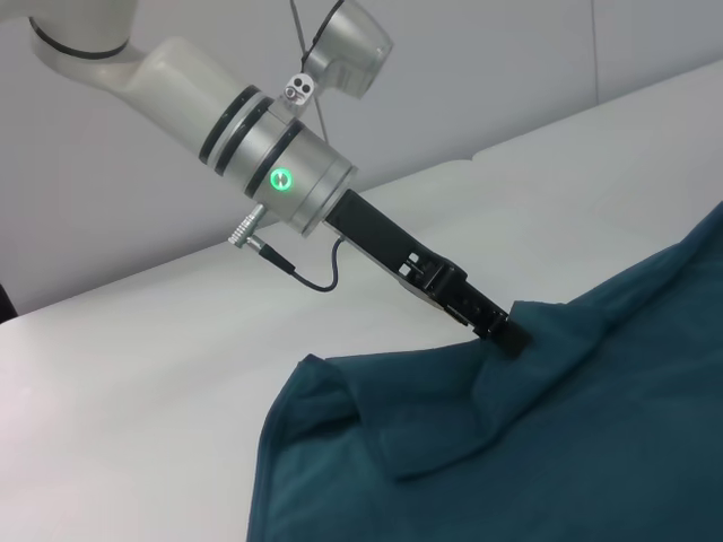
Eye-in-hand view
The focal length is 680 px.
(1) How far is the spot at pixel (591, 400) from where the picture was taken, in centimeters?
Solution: about 44 centimeters
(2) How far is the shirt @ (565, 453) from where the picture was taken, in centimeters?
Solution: about 41 centimeters
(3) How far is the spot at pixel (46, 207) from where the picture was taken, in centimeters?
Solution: about 73 centimeters
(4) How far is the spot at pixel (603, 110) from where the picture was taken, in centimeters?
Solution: about 90 centimeters
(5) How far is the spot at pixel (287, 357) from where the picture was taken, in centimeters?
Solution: about 56 centimeters
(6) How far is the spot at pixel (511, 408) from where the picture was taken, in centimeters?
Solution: about 45 centimeters
